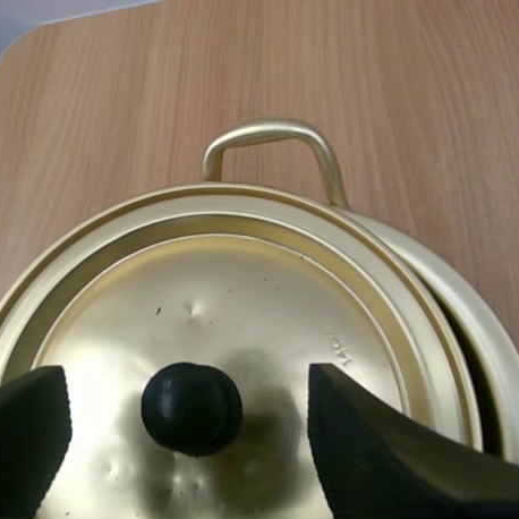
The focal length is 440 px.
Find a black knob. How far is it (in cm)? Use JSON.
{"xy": [190, 401], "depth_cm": 10.9}
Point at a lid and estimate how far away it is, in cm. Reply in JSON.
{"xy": [248, 282], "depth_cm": 15.1}
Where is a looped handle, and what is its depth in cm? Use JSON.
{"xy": [266, 130], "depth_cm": 16.7}
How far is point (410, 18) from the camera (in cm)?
27.9
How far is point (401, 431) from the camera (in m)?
0.074
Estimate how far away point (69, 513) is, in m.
0.134
